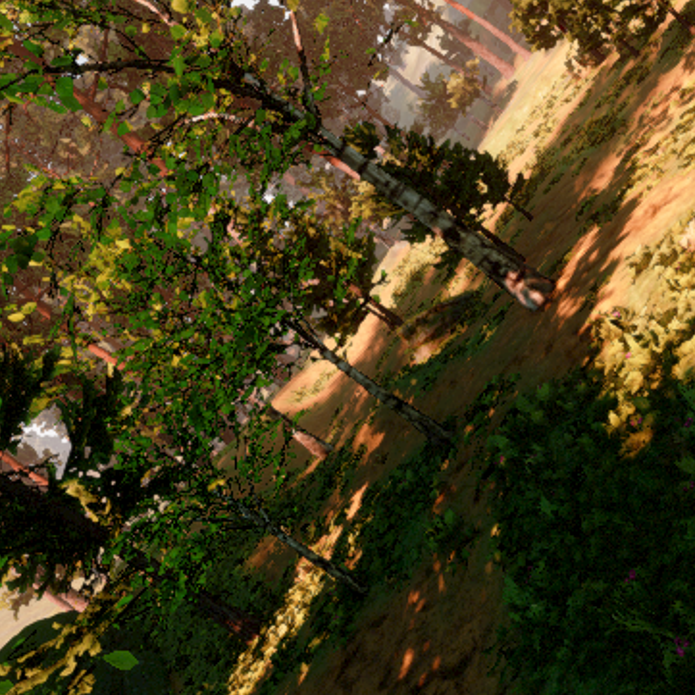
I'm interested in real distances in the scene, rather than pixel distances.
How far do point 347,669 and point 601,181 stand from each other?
43.5 ft

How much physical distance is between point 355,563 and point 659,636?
29.3 ft

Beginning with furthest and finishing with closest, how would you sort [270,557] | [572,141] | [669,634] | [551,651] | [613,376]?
[572,141] > [270,557] > [613,376] > [551,651] > [669,634]

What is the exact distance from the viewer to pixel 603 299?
9.94 metres

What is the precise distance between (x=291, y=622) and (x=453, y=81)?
4562 cm

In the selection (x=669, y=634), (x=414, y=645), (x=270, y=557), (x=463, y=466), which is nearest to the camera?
(x=669, y=634)

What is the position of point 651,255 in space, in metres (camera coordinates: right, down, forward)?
(4.70, -1.42, 9.12)

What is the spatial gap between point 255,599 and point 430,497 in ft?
30.5

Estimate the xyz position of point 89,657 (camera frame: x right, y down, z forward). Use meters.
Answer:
(-5.52, 6.71, 13.88)

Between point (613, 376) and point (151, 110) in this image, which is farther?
point (151, 110)

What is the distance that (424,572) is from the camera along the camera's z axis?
9.99m

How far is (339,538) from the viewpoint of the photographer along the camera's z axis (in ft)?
48.5

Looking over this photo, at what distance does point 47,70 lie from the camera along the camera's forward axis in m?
9.68

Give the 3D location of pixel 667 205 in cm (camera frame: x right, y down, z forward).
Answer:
(539, -240, 994)

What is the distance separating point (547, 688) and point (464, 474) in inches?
210

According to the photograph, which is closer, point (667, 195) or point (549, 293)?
point (667, 195)

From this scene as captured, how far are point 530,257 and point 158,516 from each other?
40.0ft

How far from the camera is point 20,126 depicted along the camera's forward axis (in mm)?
60372

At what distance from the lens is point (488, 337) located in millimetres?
14576

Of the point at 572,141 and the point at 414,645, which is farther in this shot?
the point at 572,141

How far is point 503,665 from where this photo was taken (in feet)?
21.9

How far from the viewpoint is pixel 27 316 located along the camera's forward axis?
3778 centimetres

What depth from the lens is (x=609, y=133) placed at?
1790 centimetres
